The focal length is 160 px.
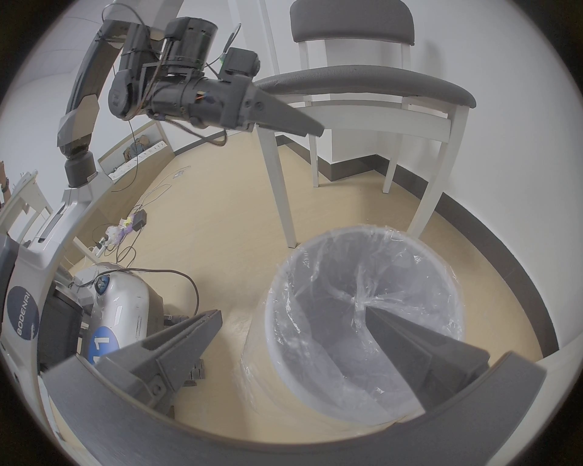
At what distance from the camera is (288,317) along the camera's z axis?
0.16 m

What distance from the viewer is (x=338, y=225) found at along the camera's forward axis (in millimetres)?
556

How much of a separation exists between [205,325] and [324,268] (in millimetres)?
164

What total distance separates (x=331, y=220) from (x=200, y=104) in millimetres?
522

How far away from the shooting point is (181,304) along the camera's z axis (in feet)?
1.40

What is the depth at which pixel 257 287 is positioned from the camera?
43.8 cm

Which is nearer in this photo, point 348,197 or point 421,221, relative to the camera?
point 421,221

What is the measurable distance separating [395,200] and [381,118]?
1.709ft

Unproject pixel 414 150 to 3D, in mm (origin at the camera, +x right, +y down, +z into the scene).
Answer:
(515, -352, 507)

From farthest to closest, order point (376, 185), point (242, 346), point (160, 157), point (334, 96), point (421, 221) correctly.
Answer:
point (160, 157)
point (376, 185)
point (334, 96)
point (242, 346)
point (421, 221)

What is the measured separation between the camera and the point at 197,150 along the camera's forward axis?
198.2 cm

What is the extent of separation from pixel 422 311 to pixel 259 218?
23.68 inches

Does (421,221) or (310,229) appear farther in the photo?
(310,229)

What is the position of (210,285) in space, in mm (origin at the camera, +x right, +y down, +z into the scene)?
(-264, 167, 464)

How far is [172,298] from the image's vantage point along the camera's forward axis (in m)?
0.44

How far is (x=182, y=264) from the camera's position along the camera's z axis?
0.54 metres

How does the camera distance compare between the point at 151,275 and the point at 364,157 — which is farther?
the point at 364,157

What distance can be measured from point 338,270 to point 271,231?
1.311 feet

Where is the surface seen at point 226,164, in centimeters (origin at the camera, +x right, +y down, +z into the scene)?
(-54.3, -57.8, 119.7)

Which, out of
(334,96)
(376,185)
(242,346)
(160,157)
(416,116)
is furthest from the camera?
(160,157)

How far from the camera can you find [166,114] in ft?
0.40

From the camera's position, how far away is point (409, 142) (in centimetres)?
51.4

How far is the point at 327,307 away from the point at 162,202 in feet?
4.42
